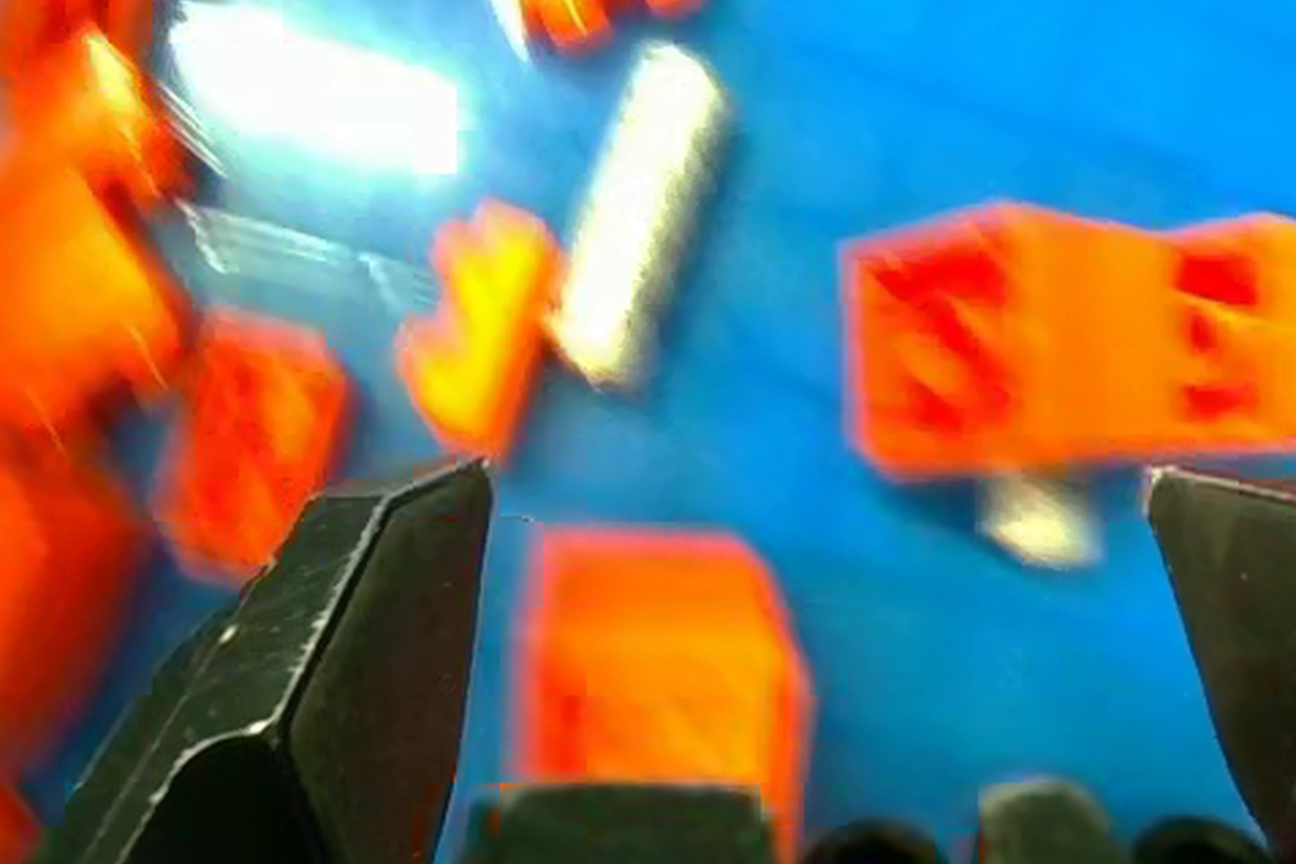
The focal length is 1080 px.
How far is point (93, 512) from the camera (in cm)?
13.0
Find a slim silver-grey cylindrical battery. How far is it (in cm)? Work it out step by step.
Location: (631, 235)
Edges: (582, 370), (695, 59)
Size in the image = sqrt((695 - 582)**2 + (370 - 59)**2) = 331 px
Physical size ~ 4.8 cm
Distance from the camera = focal length * physical size / size in the image = 1080 * 4.8 / 331 = 15.7 cm
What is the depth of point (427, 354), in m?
0.144
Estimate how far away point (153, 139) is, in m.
0.142
